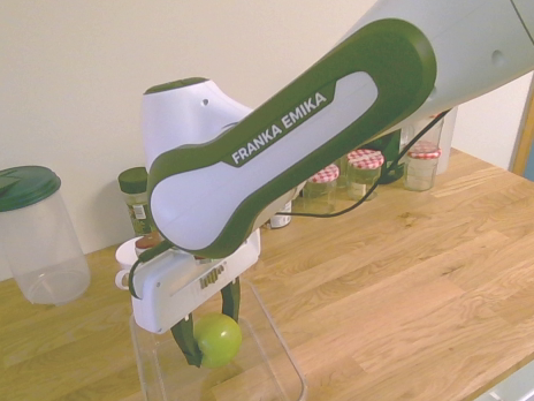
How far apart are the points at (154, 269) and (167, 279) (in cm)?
1.7
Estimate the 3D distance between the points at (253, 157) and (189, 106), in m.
0.146
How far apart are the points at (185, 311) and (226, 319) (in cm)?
11.8
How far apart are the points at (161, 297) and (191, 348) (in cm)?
10.8
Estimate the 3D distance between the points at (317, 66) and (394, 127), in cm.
6.5
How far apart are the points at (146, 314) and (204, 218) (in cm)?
18.7
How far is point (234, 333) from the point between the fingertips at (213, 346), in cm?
3.5
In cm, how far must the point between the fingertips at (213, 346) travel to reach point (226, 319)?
4.1
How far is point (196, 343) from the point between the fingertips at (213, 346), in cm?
5.6
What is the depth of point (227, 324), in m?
0.644
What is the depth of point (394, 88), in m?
0.278
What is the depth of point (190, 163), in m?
0.344
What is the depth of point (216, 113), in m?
0.433
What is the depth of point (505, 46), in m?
0.278
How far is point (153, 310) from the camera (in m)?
0.485
